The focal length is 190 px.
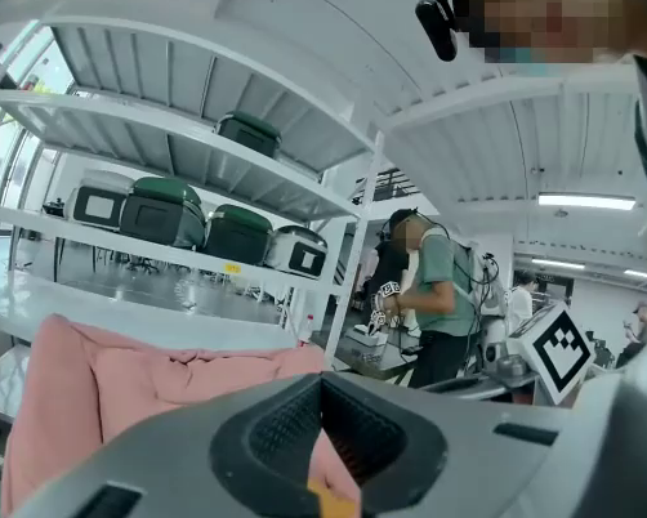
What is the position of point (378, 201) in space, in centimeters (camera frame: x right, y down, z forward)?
(118.8, -125.1, 409.5)

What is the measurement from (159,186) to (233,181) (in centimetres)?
42.1

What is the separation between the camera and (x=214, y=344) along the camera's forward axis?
77.6cm

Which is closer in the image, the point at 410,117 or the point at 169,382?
the point at 169,382

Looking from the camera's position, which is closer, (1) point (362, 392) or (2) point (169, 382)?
(1) point (362, 392)

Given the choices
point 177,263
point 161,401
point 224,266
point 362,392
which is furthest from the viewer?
point 224,266

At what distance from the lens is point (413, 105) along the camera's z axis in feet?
4.977

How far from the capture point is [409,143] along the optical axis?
201.3cm

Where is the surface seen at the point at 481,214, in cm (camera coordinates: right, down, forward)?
(250.8, -73.9, 261.3)

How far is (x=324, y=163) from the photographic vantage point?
1.318 meters

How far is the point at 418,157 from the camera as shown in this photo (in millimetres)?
2156

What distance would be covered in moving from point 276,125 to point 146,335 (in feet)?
4.140

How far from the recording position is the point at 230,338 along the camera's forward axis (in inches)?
35.58

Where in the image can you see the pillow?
(329, 507)

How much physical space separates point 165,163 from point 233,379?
108.4cm

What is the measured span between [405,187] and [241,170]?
157.47 inches

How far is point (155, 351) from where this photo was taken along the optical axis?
0.281m

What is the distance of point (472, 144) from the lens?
1684 mm
